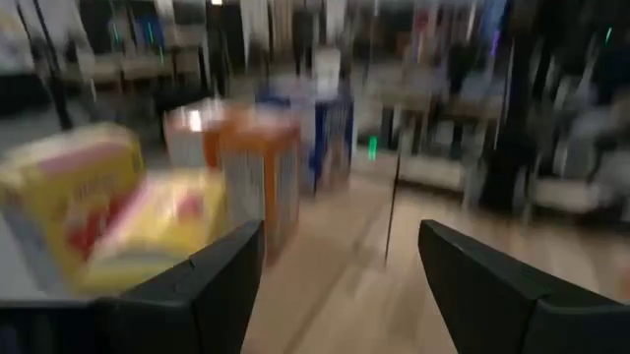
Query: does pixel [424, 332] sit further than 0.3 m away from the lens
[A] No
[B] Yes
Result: B
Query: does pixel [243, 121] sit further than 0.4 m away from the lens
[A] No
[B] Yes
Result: A
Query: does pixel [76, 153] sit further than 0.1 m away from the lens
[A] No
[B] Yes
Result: B
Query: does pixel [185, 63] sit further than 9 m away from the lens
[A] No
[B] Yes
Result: A
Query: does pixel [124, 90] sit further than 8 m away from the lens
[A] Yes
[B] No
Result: B
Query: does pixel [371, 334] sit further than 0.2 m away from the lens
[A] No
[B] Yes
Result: B
